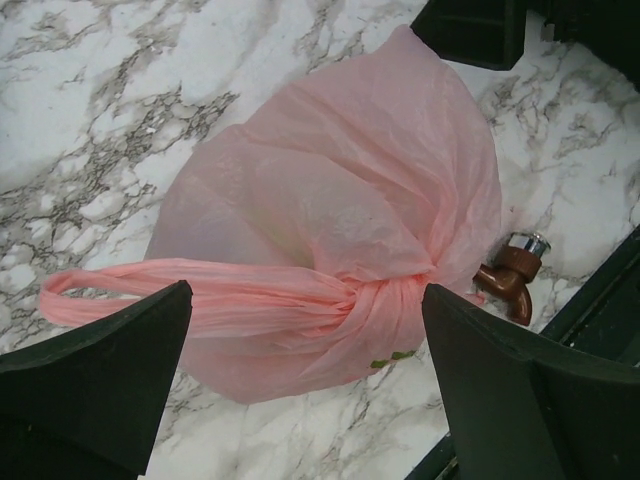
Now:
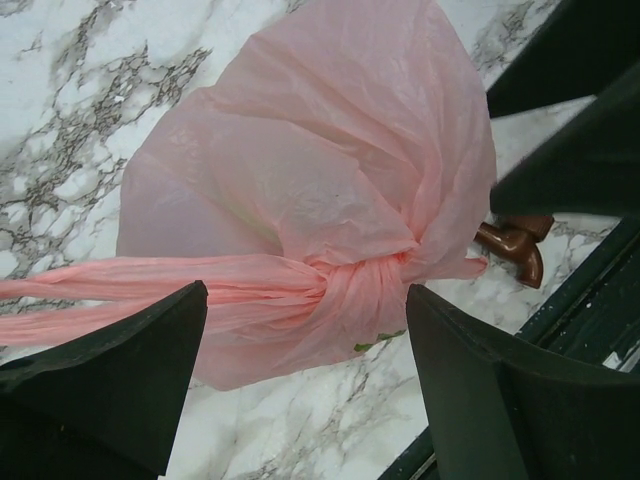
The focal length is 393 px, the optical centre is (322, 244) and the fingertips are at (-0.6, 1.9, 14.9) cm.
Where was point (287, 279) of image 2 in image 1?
[321, 290]
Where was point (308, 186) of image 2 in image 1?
[346, 209]
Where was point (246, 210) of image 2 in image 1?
[285, 233]
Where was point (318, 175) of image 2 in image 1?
[354, 200]
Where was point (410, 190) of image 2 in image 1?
[426, 221]
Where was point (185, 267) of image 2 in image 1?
[234, 272]
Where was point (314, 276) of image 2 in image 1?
[344, 291]
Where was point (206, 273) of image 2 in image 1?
[253, 279]
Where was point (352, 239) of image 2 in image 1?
[381, 258]
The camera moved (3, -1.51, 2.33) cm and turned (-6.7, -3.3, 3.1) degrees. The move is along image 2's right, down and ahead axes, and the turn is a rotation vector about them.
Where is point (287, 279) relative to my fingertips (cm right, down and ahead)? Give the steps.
Same point in image 1: (321, 290)
Lens distortion: small
With the camera's turn undone = (321, 290) rotated by (6.7, 3.3, -3.1) degrees = (345, 243)
Disparity in x = 345 - 287 = 58 px
Pixels from centre = 345 - 322 = 23 px
Depth = (focal length · move right - pixels from centre · move ahead) / disparity = (393 · 3 - 23 · 2.33) / 58 = (1179 - 53.59) / 58 = 1125.41 / 58 = 19.4 cm
Right of the camera = (x - centre x) · depth / focal length = (287 - 322) · 19.4 / 393 = -1.7 cm
Down from the camera = (y - centre y) · depth / focal length = (279 - 244) · 19.4 / 393 = 1.7 cm
From the fingertips = (right, down, depth) - fingertips = (-1.7, 1.7, 19.4) - (-0.6, 1.9, 14.9) = (-1.1, -0.2, 4.5) cm
Between the fingers? no
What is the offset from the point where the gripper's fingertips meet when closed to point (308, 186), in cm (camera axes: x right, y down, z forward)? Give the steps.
Same point in image 1: (346, 209)
Lens distortion: small
With the camera's turn undone = (346, 209) rotated by (6.7, 3.3, -3.1) degrees = (366, 160)
Disparity in x = 366 - 308 = 58 px
Pixels from centre = 366 - 322 = 44 px
Depth = (focal length · move right - pixels from centre · move ahead) / disparity = (393 · 3 - 44 · 2.33) / 58 = (1179 - 102.52) / 58 = 1076.48 / 58 = 18.6 cm
Right of the camera = (x - centre x) · depth / focal length = (308 - 322) · 18.6 / 393 = -0.7 cm
Down from the camera = (y - centre y) · depth / focal length = (186 - 244) · 18.6 / 393 = -2.7 cm
From the fingertips = (right, down, depth) - fingertips = (-0.7, -2.7, 18.6) - (-0.6, 1.9, 14.9) = (-0.1, -4.6, 3.7) cm
Between the fingers? no
